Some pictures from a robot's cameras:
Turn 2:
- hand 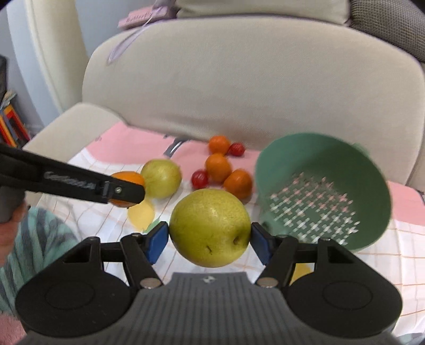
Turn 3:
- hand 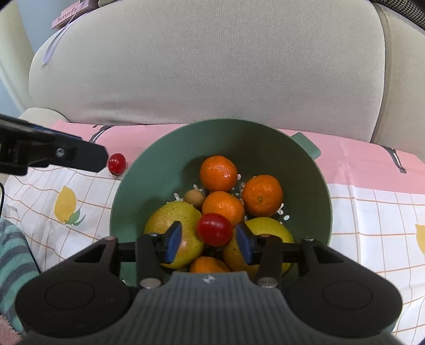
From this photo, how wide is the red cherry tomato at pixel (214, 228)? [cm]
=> 3.3cm
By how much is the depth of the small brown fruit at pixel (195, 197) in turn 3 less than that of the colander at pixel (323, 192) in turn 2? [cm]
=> 6.7cm
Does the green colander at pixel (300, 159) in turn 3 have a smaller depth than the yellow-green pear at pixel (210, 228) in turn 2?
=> no
